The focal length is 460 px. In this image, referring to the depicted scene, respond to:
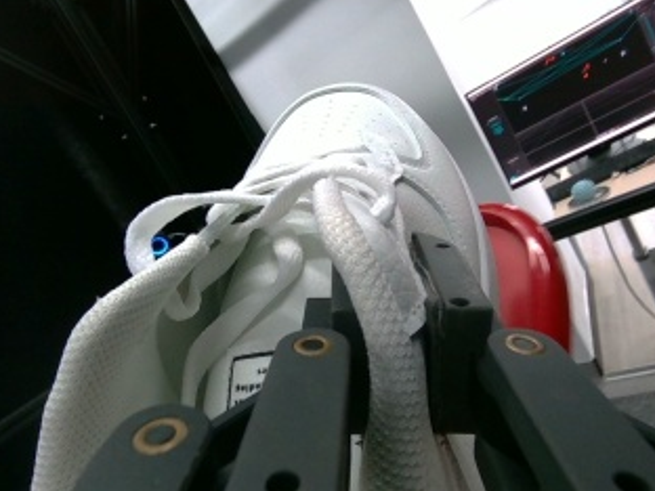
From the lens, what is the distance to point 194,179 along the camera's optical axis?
1.626 metres

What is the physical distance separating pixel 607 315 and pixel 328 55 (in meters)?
1.618

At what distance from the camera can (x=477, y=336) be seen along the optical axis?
0.077 meters

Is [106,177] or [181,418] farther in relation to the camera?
[106,177]

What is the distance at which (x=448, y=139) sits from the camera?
1581 mm

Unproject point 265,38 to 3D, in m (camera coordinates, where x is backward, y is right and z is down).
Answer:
(-1.717, -0.229, -0.775)

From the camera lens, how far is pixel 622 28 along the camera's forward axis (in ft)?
4.280

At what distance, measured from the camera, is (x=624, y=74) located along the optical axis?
133.9cm

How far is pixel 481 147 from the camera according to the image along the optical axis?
154.6 centimetres

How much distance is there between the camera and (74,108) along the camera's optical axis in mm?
1387

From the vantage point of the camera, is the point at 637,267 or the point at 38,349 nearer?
the point at 38,349

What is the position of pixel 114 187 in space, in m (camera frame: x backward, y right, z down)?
(-1.410, -0.643, -0.175)

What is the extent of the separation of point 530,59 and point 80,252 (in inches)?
57.08

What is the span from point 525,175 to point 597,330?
83.9 cm

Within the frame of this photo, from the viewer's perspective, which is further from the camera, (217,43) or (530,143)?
(217,43)

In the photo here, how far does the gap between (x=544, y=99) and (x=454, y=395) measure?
158.9cm

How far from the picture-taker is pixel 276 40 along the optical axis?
170.2 cm

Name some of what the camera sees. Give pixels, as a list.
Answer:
- white shoelace (381,309)
